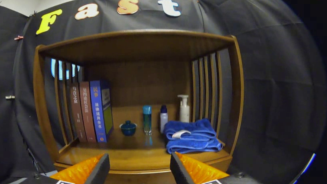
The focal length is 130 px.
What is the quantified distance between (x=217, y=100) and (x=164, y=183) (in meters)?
0.343

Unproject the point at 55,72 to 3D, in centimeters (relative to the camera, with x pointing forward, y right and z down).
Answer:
(32.2, -34.9, -8.3)

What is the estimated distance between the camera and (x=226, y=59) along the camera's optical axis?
95.7cm

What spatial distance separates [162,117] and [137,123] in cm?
15.5

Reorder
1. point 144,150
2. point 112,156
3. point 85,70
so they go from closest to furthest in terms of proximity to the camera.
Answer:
point 112,156 → point 144,150 → point 85,70

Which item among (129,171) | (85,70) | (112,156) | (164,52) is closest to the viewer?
(129,171)

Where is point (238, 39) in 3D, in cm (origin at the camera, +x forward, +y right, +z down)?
(91.1, 67.8, -53.2)

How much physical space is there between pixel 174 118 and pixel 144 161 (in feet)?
1.187

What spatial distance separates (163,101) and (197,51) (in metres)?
0.326

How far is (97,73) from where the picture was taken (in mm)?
584

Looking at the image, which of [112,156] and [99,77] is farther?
[99,77]

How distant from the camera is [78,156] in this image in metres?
0.299

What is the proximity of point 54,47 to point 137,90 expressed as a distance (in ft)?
1.449

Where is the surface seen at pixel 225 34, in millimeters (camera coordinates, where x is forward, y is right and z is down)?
(1051, 628, -643)

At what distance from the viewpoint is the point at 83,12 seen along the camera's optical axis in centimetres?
88.0

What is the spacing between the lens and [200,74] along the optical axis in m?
0.580

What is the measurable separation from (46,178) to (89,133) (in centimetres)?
44.7

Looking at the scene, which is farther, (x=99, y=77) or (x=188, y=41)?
(x=99, y=77)

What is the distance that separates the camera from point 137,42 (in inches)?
13.01

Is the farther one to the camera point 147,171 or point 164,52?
point 164,52

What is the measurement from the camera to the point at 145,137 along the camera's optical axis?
1.641 ft

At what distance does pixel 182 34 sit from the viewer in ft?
0.944

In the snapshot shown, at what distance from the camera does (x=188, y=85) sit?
2.235ft
